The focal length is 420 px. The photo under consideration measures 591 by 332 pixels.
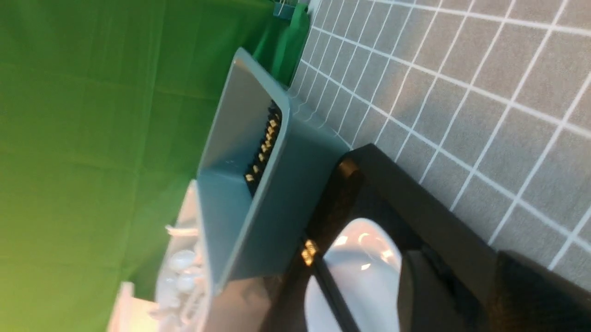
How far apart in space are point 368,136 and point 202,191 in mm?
306

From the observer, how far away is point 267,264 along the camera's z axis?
456 millimetres

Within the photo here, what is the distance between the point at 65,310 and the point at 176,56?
19.41 inches

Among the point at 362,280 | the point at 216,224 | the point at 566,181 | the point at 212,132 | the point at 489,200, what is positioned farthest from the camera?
the point at 212,132

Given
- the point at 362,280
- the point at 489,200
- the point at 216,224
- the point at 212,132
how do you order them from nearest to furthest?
the point at 489,200, the point at 362,280, the point at 216,224, the point at 212,132

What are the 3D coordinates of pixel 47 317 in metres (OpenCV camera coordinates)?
(-0.452, 0.254, 0.741)

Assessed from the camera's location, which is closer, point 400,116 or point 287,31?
point 400,116

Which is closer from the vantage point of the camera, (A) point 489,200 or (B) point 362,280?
(A) point 489,200

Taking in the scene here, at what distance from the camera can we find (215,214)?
57.4cm

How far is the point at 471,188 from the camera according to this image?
28.4 centimetres

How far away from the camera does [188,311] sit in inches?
22.77

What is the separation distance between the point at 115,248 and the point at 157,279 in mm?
91

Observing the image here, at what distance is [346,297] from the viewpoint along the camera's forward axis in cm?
33.5

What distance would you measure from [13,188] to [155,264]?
0.840 feet

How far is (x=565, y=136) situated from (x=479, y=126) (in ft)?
0.206

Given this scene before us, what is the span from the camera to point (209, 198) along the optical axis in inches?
24.05

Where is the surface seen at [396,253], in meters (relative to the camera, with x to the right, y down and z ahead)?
(0.062, 0.054, 0.283)

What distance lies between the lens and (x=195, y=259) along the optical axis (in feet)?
2.142

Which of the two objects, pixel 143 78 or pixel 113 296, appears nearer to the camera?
pixel 143 78

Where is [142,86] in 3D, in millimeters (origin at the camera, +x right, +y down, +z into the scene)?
(-245, -133, 641)

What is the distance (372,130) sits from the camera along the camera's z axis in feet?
1.342

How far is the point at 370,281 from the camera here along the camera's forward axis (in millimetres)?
331

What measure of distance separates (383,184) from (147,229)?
0.540 meters
